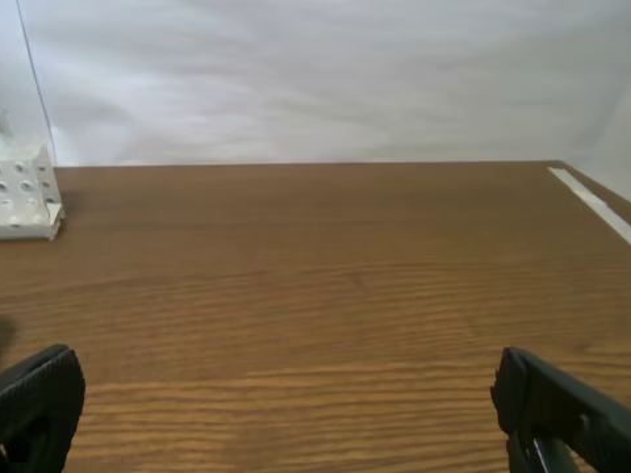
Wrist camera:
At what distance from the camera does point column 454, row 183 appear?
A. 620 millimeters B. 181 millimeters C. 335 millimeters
A
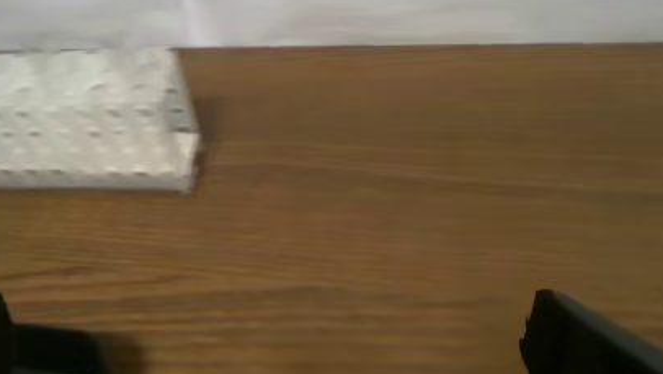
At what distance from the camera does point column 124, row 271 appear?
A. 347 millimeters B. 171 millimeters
A
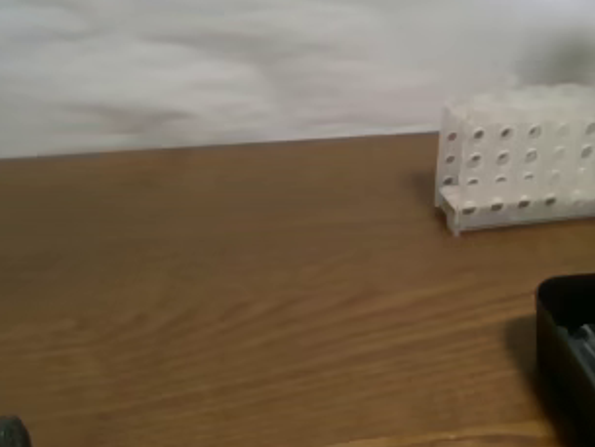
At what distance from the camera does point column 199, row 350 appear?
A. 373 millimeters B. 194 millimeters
A
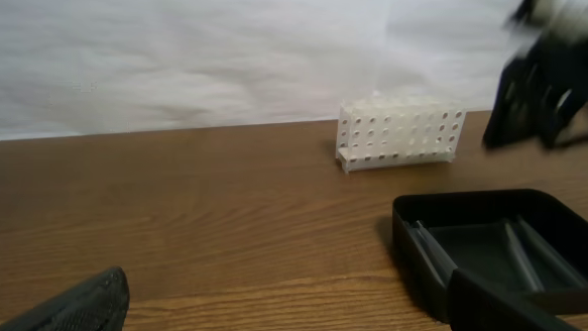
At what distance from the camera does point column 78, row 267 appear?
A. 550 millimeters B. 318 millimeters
B
